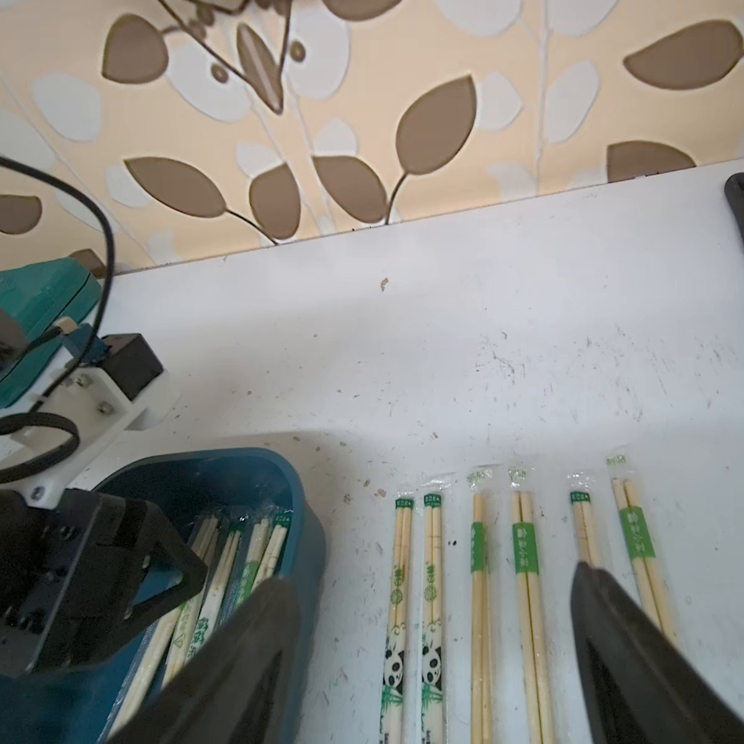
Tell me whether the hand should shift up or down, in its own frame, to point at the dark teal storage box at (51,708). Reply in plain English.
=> The gripper should go down.
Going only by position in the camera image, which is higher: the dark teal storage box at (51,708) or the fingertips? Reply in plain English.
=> The fingertips are higher in the camera image.
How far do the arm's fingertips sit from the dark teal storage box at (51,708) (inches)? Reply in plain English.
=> Estimated at 11.5 inches.
